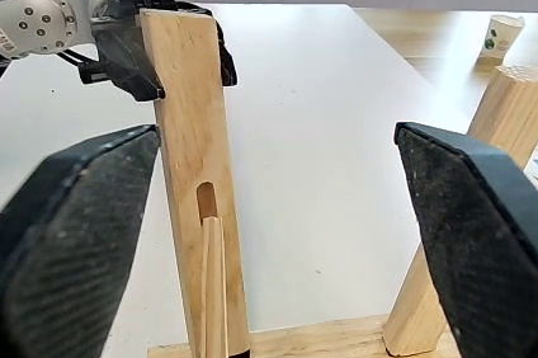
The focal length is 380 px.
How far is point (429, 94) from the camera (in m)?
0.590
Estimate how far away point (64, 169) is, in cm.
6.8
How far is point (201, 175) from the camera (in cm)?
19.7
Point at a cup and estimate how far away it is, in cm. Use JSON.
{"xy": [505, 29], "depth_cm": 73.5}
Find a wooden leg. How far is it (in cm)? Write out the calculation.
Location: (180, 39)
Opposite edges: (168, 200), (232, 190)
Size in pixels = sqrt((232 - 168)^2 + (200 - 190)^2) = 65 px
Physical size: about 3.3 cm
Distance from the camera = focal length * physical size / size in pixels = 380 * 3.3 / 65 = 19.3 cm
